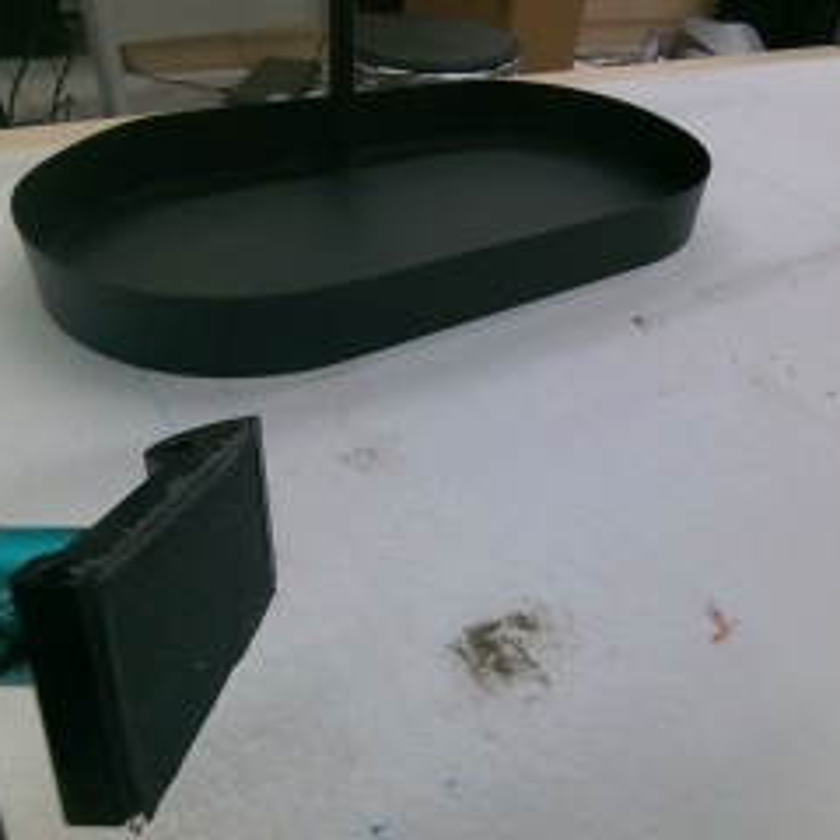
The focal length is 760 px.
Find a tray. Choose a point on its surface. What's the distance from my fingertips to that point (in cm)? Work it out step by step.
Where the fingertips would meet: at (569, 470), depth ≈ 11.4 cm
Tray: at (197, 323), depth ≈ 23.0 cm
Forward = object depth − fingertip depth = 23.0 − 11.4 = 11.6 cm
Right of the fingertips ≈ -10.2 cm
Down from the fingertips ≈ -3.7 cm
Distance = √(forward² + right² + down²) = √(11.6² + (-10.2)² + (-3.7)²) = 15.9 cm
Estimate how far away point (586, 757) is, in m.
0.161
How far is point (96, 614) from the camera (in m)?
0.061
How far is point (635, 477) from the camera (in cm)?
22.9
